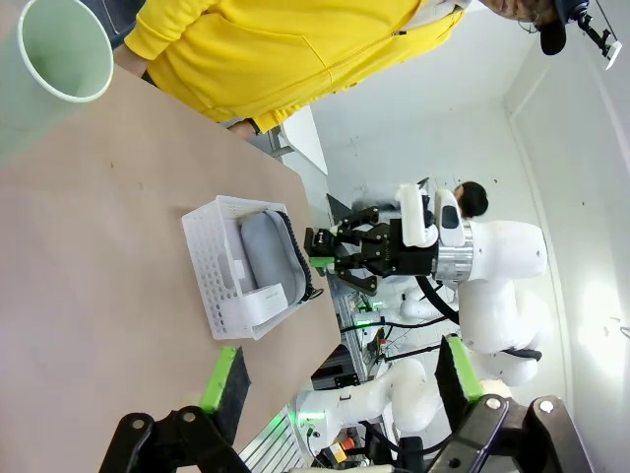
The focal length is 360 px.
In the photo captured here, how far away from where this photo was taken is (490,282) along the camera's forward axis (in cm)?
47.9

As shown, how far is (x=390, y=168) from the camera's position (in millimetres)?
3588

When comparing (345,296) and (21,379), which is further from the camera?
(345,296)

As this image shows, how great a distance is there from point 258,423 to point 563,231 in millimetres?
3228

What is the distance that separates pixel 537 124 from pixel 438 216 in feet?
10.205

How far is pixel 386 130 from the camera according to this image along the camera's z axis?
11.500ft

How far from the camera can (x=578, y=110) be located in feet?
6.741

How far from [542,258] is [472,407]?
0.442 metres

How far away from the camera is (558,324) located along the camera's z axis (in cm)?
286.2

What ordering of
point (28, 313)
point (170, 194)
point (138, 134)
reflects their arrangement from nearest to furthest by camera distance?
point (28, 313) → point (138, 134) → point (170, 194)

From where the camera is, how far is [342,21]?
1.818ft

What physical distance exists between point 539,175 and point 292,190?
2.901 metres

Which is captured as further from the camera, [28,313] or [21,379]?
[28,313]

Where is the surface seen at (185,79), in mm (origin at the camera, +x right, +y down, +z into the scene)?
(-253, -318, 618)

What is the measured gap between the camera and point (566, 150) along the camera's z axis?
237.5 centimetres

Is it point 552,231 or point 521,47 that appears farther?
point 552,231

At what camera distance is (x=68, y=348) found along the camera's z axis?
27.4 cm

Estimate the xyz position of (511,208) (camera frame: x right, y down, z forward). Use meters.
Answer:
(1.944, -0.332, 3.158)

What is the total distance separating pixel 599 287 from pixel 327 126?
287.0cm

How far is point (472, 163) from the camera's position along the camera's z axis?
330.6cm

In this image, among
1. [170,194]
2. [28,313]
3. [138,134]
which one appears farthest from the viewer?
[170,194]

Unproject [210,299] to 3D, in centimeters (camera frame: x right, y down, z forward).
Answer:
(-15.6, 8.5, 51.1)

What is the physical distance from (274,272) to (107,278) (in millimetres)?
351
